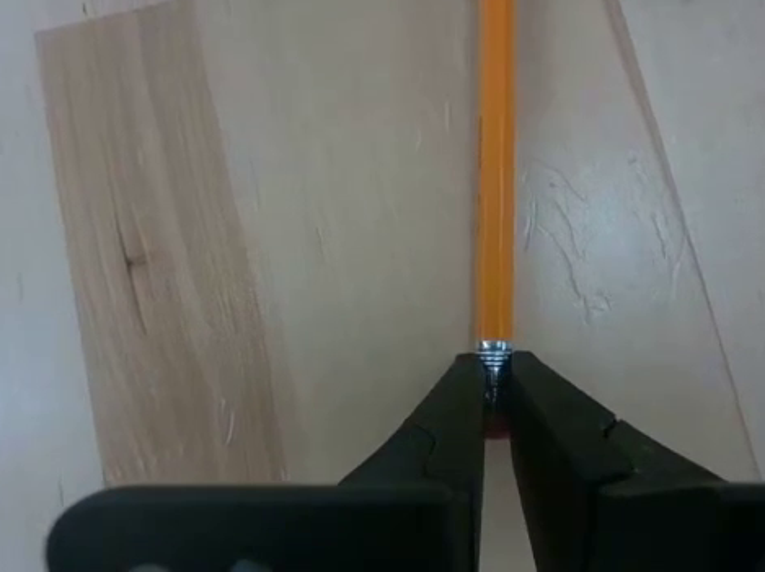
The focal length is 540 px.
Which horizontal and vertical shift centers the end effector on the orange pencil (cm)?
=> Left by 0.1 cm, then up by 2.3 cm.
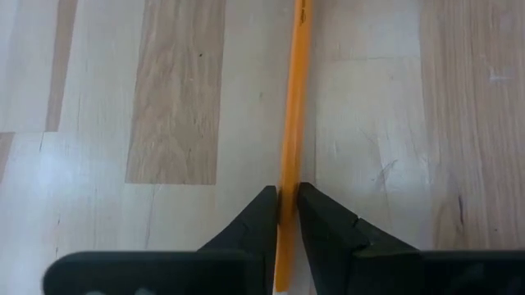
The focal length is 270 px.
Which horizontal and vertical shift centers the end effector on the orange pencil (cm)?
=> Right by 0.2 cm, then up by 4.6 cm.
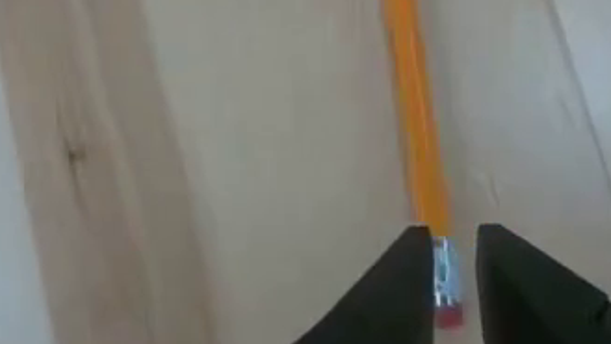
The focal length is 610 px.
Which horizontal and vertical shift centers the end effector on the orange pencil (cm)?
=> Left by 0.3 cm, then up by 0.3 cm.
